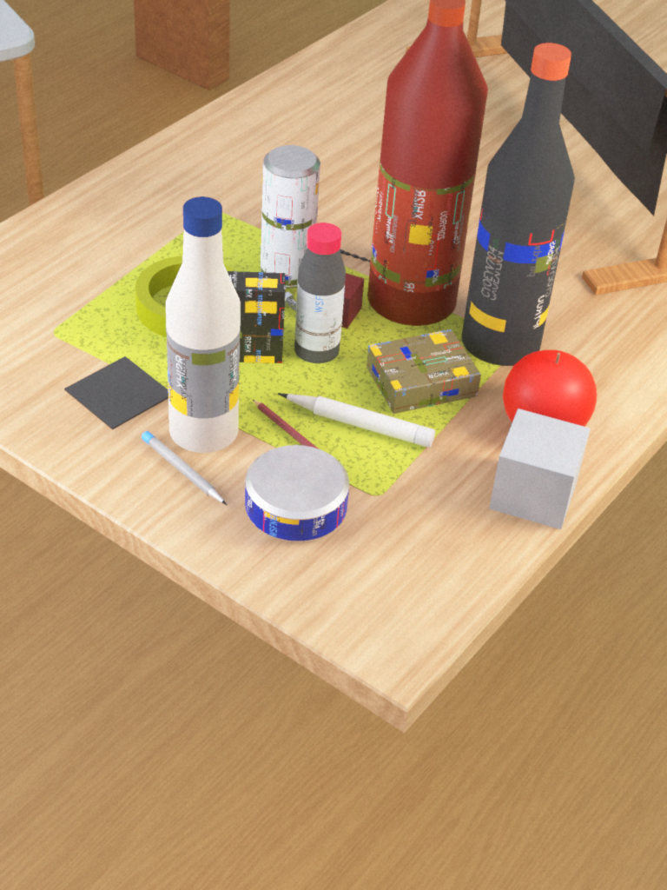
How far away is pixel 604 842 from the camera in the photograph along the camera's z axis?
1.821m

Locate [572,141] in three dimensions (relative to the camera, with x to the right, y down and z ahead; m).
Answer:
(0.274, -0.347, 1.634)

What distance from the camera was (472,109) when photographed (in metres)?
1.223

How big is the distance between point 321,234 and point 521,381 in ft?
0.707

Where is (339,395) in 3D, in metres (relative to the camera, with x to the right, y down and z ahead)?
(0.005, -0.044, 1.292)

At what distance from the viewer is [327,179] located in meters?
1.548

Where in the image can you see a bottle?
(203, 336)

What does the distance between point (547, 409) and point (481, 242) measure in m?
0.167

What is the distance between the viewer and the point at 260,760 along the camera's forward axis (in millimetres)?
1881

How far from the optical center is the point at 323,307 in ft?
4.190

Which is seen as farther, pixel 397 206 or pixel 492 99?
pixel 492 99

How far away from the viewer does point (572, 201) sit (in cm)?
154.5

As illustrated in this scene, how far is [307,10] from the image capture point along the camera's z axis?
3408 millimetres

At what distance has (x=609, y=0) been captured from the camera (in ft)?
6.226

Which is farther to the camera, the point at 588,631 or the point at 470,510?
the point at 588,631

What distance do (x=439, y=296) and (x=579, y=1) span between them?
377 mm

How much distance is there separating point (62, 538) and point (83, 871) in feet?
1.828

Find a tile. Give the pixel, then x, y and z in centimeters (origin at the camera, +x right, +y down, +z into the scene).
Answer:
(118, 392), at (-19.2, -4.7, 127.5)

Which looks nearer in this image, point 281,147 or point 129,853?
point 281,147
